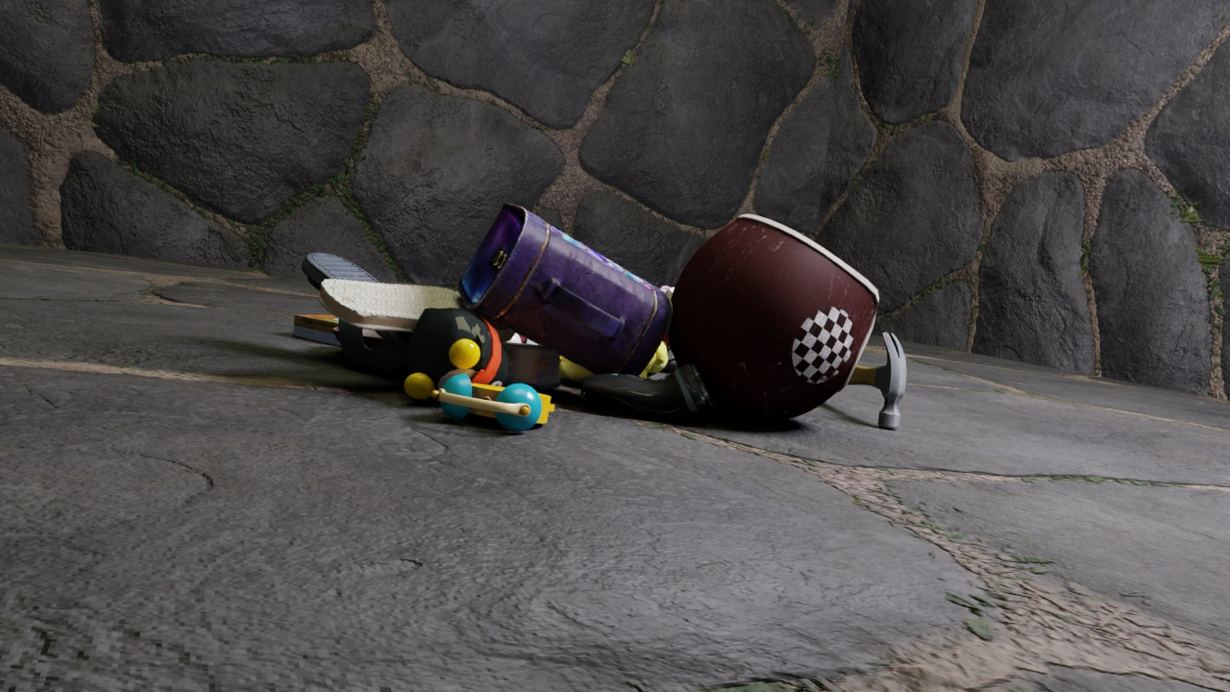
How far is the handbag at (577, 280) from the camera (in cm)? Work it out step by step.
Edge pixels: (477, 249), (656, 351)
Real size across the view ≈ 23.2 cm
Apparent size = √((656 − 477)² + (351 − 249)²) = 206 px
Focal length ≈ 880 px
Depth = focal length × real size ÷ apparent size = 880 × 23.2 ÷ 206 = 99.1 cm
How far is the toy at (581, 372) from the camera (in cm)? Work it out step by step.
Edge pixels: (560, 373), (669, 357)
Real size across the view ≈ 15.0 cm
Apparent size = √((669 − 560)² + (373 − 357)²) = 110 px
Depth = focal length × real size ÷ apparent size = 880 × 15.0 ÷ 110 = 120.0 cm
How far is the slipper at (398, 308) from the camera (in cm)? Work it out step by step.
Edge pixels: (320, 297), (461, 307)
Real size across the view ≈ 15.9 cm
Apparent size = √((461 − 320)² + (307 − 297)²) = 141 px
Depth = focal length × real size ÷ apparent size = 880 × 15.9 ÷ 141 = 99.2 cm
